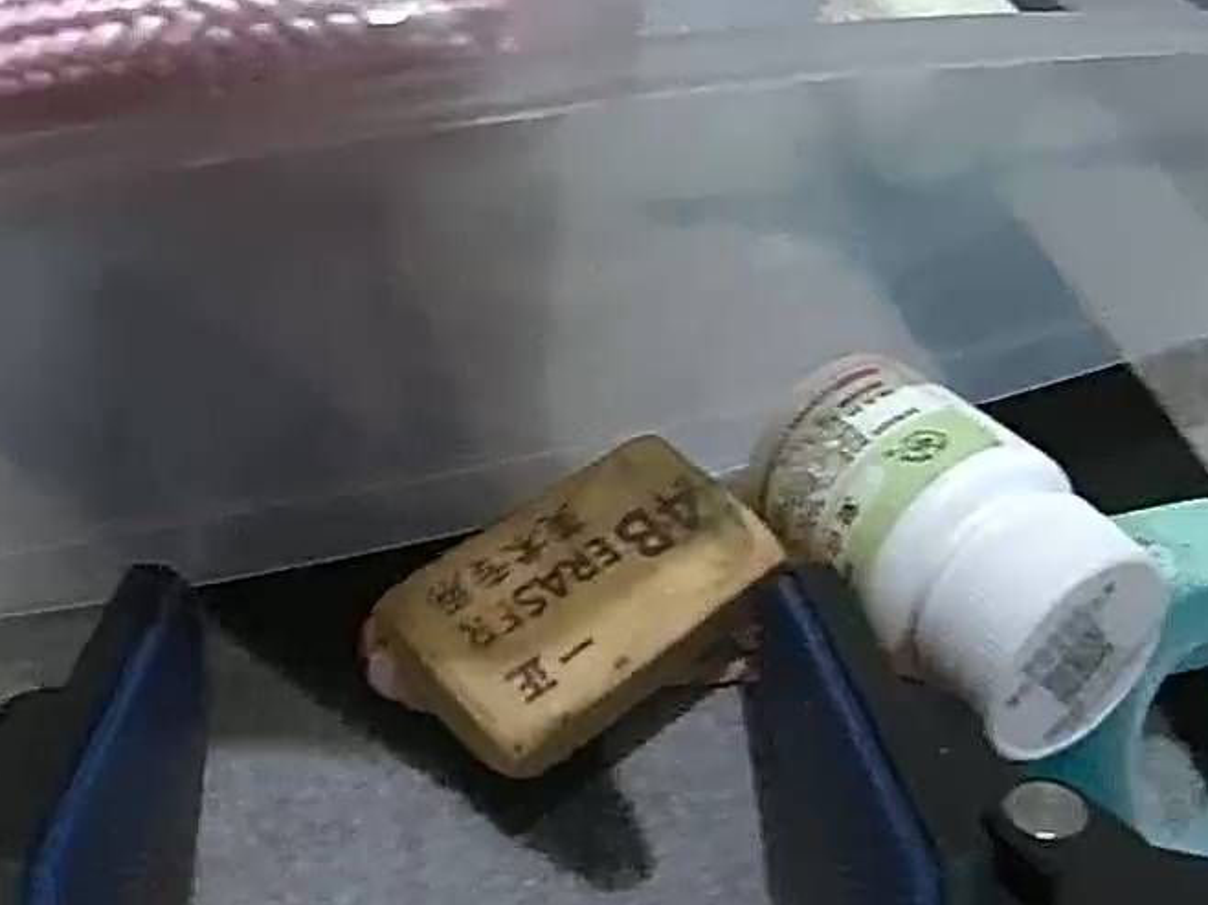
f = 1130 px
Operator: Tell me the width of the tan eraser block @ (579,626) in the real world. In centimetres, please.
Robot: Roughly 2.4 cm
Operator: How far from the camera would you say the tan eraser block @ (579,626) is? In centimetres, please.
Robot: Roughly 11.0 cm
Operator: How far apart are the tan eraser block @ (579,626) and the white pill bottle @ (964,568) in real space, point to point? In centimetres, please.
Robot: Roughly 3.9 cm
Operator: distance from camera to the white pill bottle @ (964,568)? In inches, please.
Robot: Roughly 4.0 in
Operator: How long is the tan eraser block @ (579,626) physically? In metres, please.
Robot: Roughly 0.041 m
